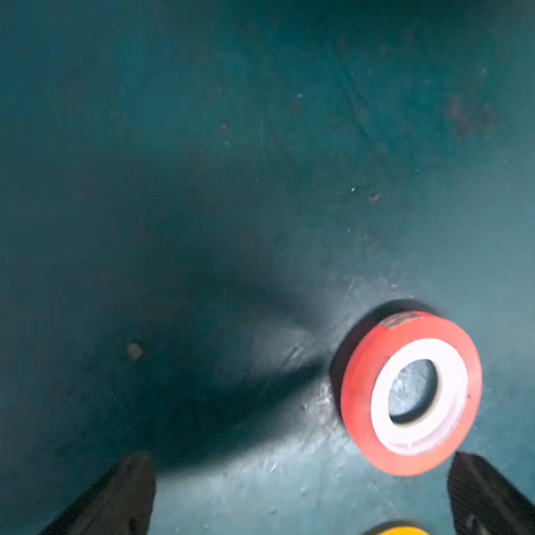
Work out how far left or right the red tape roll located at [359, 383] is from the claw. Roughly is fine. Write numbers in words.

two centimetres right

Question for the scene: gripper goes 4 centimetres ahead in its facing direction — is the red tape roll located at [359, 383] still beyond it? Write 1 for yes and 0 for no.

0

